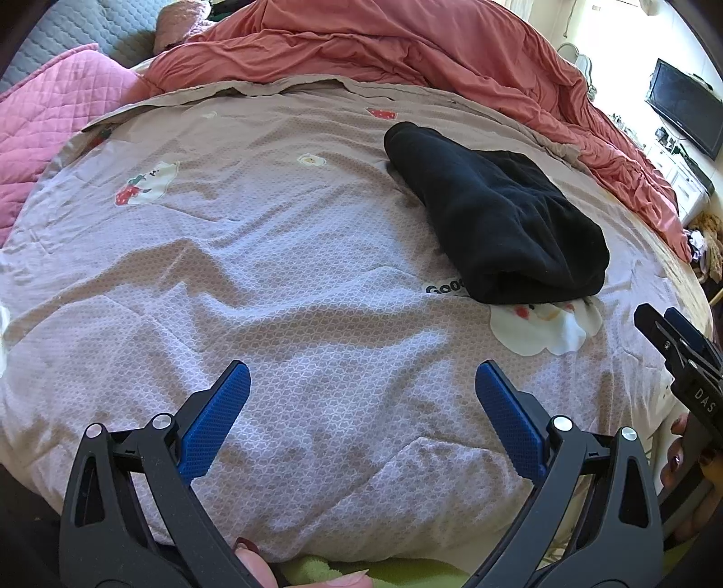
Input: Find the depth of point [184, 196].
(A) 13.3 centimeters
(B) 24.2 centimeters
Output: (B) 24.2 centimeters
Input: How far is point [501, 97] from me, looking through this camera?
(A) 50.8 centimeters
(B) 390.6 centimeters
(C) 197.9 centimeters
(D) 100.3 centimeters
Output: (A) 50.8 centimeters
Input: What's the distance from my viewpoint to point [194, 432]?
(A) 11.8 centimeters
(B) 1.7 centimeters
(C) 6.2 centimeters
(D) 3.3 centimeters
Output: (C) 6.2 centimeters
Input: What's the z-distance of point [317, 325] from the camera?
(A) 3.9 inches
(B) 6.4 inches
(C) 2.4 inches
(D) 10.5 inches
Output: (B) 6.4 inches
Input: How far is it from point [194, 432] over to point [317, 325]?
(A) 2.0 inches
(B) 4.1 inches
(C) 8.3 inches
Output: (B) 4.1 inches
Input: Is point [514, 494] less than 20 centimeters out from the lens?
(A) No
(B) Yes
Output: (B) Yes
